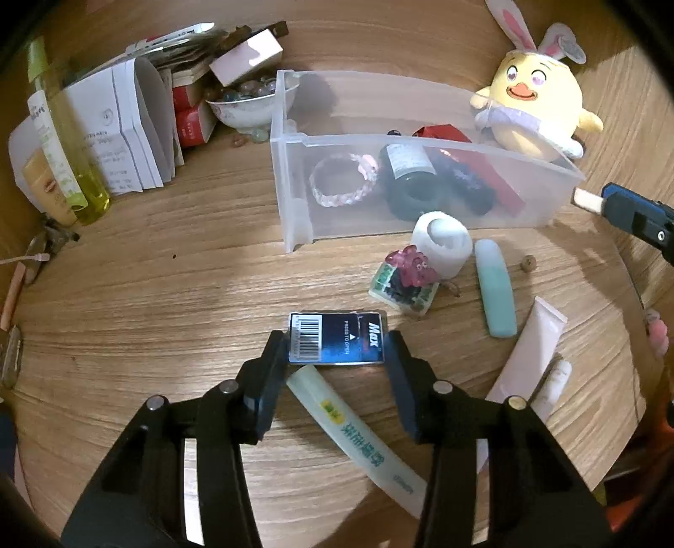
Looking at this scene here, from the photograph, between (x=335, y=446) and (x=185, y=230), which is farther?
(x=185, y=230)

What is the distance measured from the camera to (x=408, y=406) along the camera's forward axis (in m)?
0.075

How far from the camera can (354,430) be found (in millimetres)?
92

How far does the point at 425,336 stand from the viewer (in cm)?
13.5

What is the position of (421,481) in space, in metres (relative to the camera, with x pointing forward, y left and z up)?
(0.080, -0.036, -0.089)

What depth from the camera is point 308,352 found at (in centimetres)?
11.9

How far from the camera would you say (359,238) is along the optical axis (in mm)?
172

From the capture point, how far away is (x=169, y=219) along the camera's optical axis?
175 mm

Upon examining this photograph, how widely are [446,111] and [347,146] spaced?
0.220 m

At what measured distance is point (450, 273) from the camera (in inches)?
5.81

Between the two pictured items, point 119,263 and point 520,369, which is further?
point 119,263

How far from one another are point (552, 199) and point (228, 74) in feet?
1.079

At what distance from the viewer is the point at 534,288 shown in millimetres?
157

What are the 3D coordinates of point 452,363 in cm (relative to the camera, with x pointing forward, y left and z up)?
(12.5, -6.3, -5.0)

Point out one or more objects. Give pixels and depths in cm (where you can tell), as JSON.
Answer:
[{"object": "charm packet", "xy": [405, 283], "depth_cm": 13.3}, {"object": "bin", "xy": [291, 169], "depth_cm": 11.2}, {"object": "white tape roll", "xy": [442, 245], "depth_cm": 14.8}, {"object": "pale green tube", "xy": [358, 439], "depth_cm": 9.0}, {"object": "yellow bottle", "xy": [63, 139]}, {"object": "mint tube", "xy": [495, 291], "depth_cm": 13.9}]

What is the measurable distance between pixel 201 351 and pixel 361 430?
0.297ft

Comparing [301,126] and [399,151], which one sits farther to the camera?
[301,126]

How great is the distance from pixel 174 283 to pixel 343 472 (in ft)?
0.479
